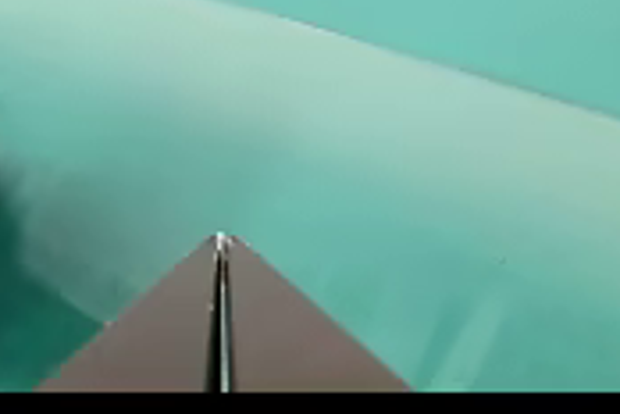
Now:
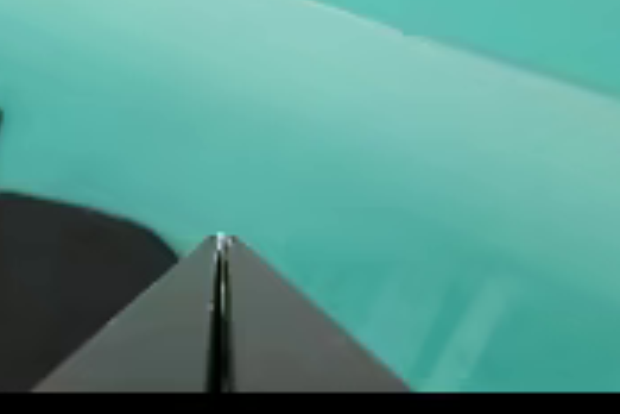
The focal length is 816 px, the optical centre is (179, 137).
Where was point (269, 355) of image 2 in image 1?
on the gripper
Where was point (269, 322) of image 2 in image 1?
on the gripper
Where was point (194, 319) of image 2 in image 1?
on the gripper
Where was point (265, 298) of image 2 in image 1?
on the gripper
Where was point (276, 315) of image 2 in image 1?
on the gripper
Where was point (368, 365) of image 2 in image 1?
on the gripper
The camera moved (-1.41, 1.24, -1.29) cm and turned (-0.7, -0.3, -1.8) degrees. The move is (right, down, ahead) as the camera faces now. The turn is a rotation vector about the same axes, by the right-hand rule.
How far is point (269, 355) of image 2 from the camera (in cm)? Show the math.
Same point in image 1: it moves with the camera, so can't triangulate
Estimated depth ≈ 11.3 cm
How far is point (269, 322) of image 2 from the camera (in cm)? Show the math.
Same point in image 1: it moves with the camera, so can't triangulate
Estimated depth ≈ 12.4 cm
